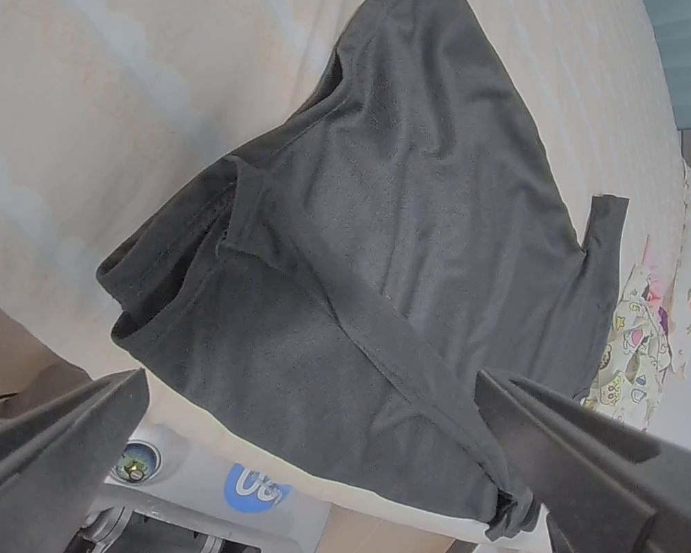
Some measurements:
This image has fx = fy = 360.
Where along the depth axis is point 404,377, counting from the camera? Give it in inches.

roughly 8.8 in

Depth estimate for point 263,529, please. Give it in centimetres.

roughly 43.4 cm

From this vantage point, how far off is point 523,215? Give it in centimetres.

roughly 29.9 cm

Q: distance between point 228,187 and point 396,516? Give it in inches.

roughly 13.1 in

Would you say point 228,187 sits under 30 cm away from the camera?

yes

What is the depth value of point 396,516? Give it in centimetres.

roughly 31.6 cm

